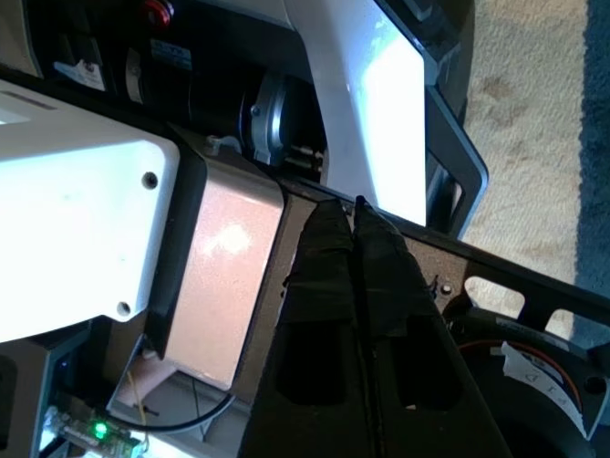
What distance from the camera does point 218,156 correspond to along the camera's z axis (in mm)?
375

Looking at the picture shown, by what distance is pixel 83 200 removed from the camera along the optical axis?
1.080 feet

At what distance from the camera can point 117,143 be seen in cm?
34.2

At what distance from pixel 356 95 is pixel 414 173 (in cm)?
9.7

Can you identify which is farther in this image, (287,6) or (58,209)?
(287,6)

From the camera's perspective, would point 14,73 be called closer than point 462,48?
Yes

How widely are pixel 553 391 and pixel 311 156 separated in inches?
15.72

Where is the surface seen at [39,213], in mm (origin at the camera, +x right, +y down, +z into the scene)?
(-137, -8, 301)

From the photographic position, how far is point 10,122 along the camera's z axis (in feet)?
1.05

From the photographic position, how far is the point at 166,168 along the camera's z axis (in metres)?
0.37

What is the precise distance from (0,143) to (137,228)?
0.369 ft

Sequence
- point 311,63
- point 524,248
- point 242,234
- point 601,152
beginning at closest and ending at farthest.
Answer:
point 242,234 → point 311,63 → point 601,152 → point 524,248

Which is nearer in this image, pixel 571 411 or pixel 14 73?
pixel 571 411

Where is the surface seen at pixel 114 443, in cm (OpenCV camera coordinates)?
(-14.2, 16.0, 42.9)

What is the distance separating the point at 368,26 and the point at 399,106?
73mm

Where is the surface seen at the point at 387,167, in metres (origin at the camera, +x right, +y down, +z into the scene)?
(0.070, -0.053, 0.511)

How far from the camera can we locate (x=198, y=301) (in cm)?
38.1

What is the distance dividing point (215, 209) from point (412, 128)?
20.1 centimetres

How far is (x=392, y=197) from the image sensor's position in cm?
53.4

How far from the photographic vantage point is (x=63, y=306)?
35.4 cm

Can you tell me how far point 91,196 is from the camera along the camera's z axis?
0.34 meters

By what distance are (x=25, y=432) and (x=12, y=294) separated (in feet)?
0.52

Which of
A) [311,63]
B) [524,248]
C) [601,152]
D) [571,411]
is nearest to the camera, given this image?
[571,411]
